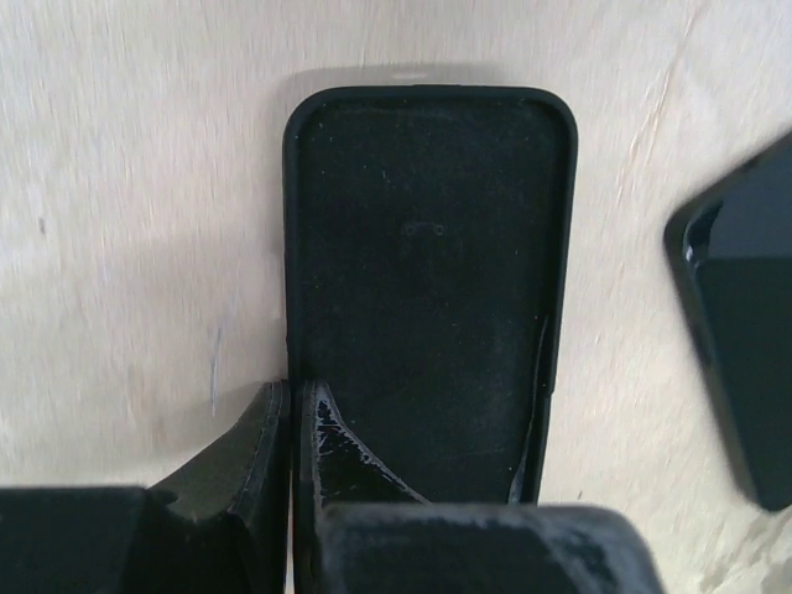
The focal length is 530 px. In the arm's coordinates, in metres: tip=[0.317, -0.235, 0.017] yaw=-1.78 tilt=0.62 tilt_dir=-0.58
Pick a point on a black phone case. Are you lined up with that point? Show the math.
Black phone case: at (428, 167)
Where the gripper would land, going straight down: (295, 386)
Offset right in the picture ≈ 0.037 m
Offset up in the picture ≈ 0.061 m
Picture right, in the arm's axes = (cos(yaw), sin(yaw)) = (cos(-1.78), sin(-1.78)) = (-0.208, -0.978)
Picture up, in the arm's axes = (-sin(yaw), cos(yaw)) = (0.978, -0.208)
Move = offset right × picture right + offset up × picture up = 0.037 × (-0.208, -0.978) + 0.061 × (0.978, -0.208) = (0.052, -0.049) m
Target = tip + move = (0.317, -0.235) + (0.052, -0.049) = (0.369, -0.284) m
Length of the move = √(0.052² + (-0.049)²) = 0.071 m
Lined up (within 0.02 m)? 0.071 ≥ 0.02, so no
